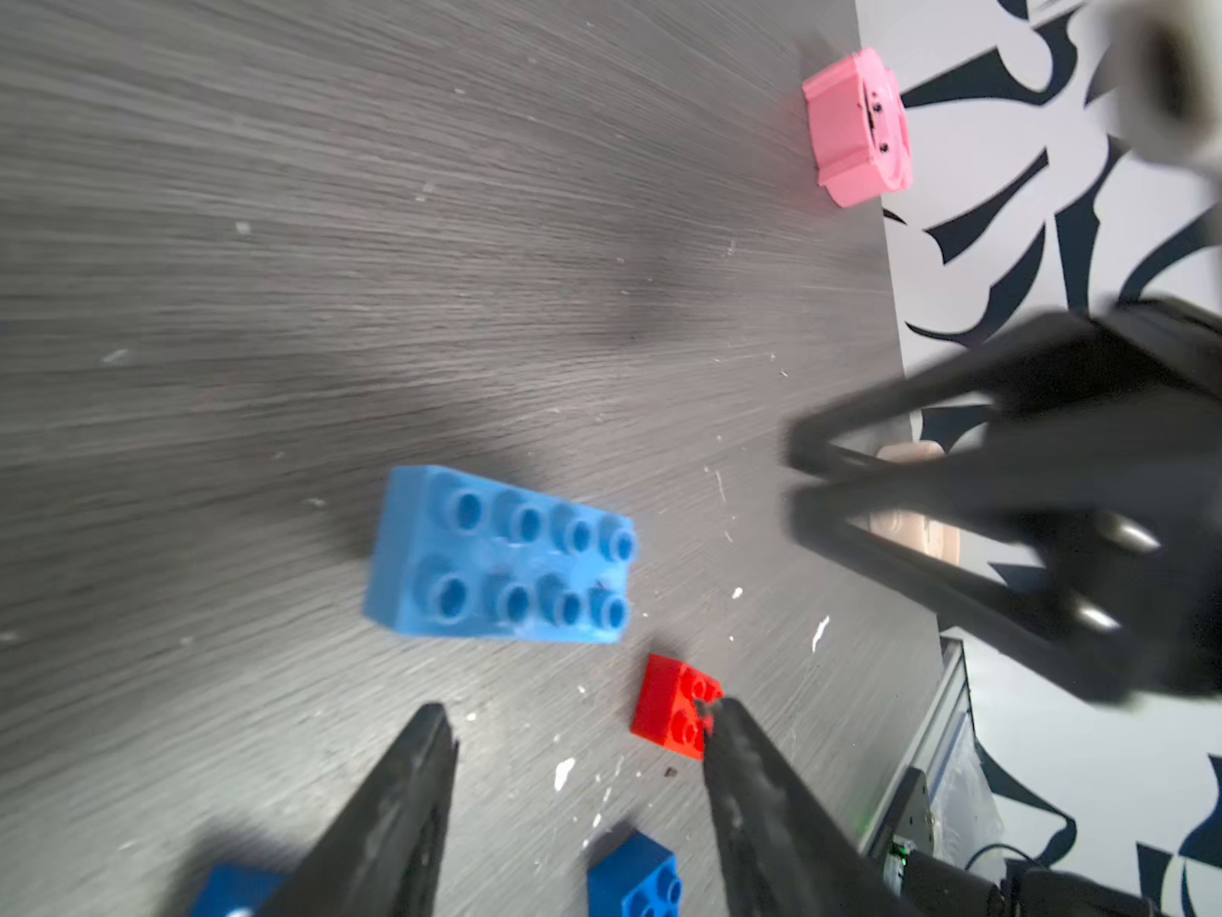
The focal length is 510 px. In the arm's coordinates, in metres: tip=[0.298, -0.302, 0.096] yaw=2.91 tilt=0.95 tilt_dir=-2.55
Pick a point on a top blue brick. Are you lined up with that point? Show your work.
Top blue brick: at (508, 562)
Where the gripper would land if it went straight down: (388, 658)
Offset right in the image ≈ -0.002 m
Offset up in the image ≈ 0.028 m
Image right, in the arm's axes = (cos(yaw), sin(yaw)) = (cos(2.91), sin(2.91)) = (-0.973, 0.230)
Image up, in the arm's axes = (-sin(yaw), cos(yaw)) = (-0.230, -0.973)
Move = offset right × image right + offset up × image up = -0.002 × (-0.973, 0.230) + 0.028 × (-0.230, -0.973) = (-0.004, -0.028) m
Target = tip + move = (0.298, -0.302) + (-0.004, -0.028) = (0.294, -0.330) m
Length of the move = √((-0.004)² + (-0.028)²) = 0.028 m
Lined up (within 0.02 m)? 0.028 ≥ 0.02, so no
